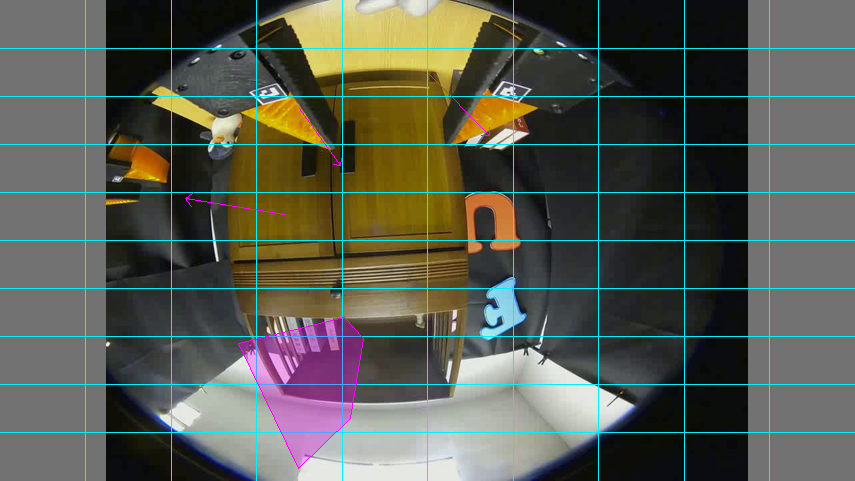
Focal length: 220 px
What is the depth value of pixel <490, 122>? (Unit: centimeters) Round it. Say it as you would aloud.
Eleven centimetres

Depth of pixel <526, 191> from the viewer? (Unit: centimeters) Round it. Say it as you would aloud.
Ninety-two centimetres

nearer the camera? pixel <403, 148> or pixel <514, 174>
Pixel <403, 148>

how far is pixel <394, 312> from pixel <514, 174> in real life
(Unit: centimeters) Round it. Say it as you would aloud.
Eighty-six centimetres

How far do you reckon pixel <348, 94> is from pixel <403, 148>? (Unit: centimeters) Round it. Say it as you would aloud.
Twenty-three centimetres

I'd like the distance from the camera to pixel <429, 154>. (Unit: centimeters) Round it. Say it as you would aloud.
Forty-one centimetres

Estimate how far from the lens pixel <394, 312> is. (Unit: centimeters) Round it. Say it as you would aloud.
Forty-two centimetres

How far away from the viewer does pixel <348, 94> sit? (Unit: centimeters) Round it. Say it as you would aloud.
Thirty-seven centimetres

